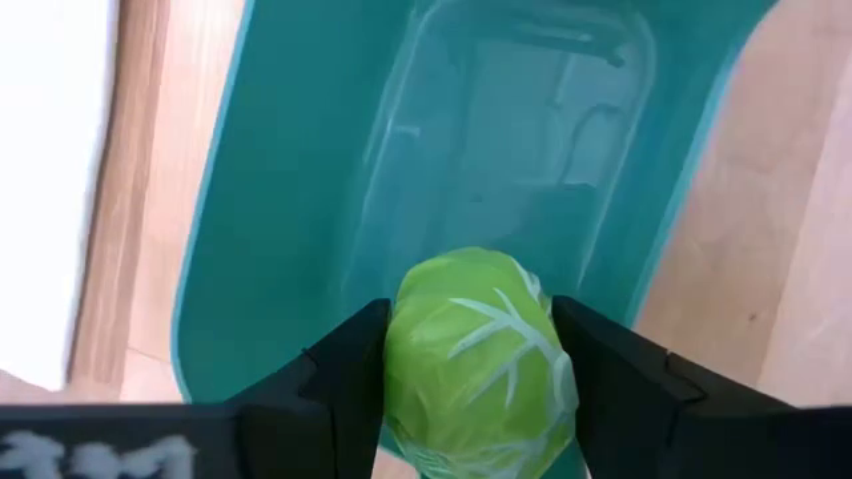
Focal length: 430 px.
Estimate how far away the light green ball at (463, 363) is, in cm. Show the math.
Real span ~ 3.5 cm
Edge pixels: (385, 363), (571, 363)
Span in pixels = 571 - 385 = 186 px
Distance = focal length * real span / span in pixels = 430 * 3.5 / 186 = 8.1 cm
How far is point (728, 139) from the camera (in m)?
0.121
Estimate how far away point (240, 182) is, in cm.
11.0
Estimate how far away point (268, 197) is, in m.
0.120
